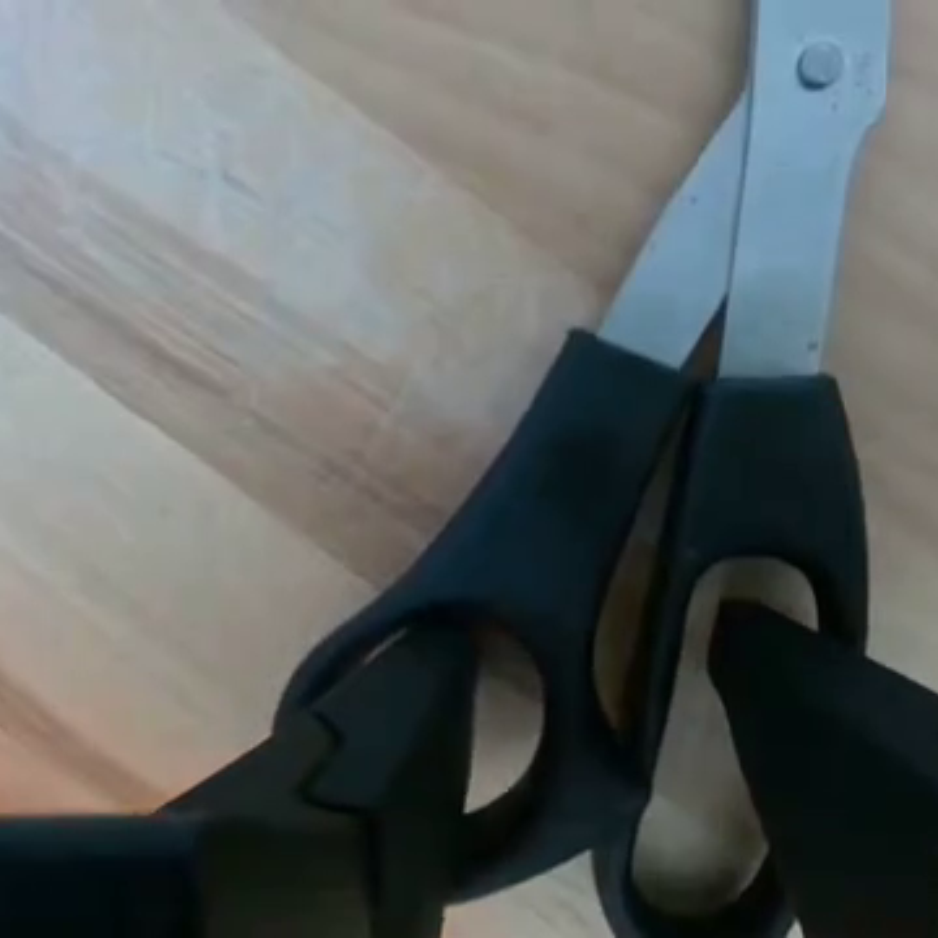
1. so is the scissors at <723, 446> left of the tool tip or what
nope
